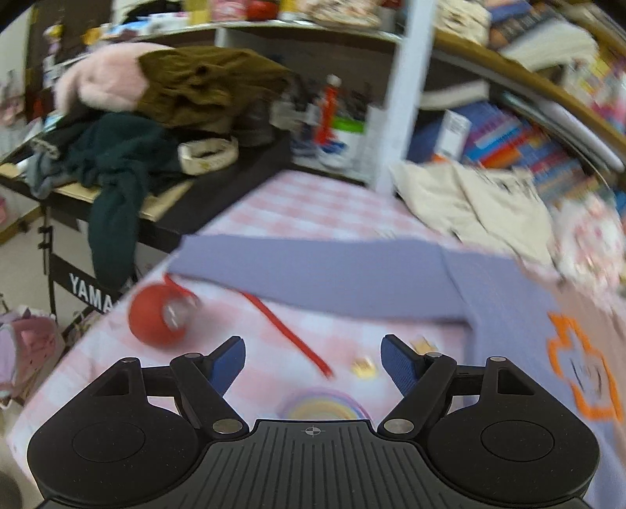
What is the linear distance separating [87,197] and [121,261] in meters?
0.138

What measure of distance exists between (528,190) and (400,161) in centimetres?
27.3

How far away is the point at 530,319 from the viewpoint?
0.920 ft

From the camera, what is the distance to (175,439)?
0.168 ft

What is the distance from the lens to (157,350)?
192 mm

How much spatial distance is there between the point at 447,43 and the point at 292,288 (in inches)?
19.10

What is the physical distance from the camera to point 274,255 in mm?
309

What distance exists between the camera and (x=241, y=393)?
7.14 inches

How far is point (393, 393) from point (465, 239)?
0.319 m

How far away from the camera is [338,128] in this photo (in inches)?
20.74

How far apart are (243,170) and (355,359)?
1.025 feet

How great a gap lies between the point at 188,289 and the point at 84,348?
0.111 metres

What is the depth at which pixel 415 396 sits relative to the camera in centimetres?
7.1

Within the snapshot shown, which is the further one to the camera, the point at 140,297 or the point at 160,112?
the point at 160,112

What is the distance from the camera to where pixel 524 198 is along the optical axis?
17.28 inches

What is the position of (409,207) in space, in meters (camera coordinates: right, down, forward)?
(0.155, -0.103, 0.456)

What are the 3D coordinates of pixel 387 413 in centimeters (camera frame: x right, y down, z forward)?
(5.2, 10.2, 18.5)

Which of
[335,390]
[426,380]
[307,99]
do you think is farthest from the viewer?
[307,99]

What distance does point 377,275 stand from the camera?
311mm

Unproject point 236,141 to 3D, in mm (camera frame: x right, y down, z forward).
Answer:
(-124, -203, 421)

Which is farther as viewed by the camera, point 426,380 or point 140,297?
point 140,297

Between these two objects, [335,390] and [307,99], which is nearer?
[335,390]

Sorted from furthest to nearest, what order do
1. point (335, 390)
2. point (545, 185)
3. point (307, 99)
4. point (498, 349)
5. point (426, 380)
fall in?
point (307, 99)
point (545, 185)
point (498, 349)
point (335, 390)
point (426, 380)
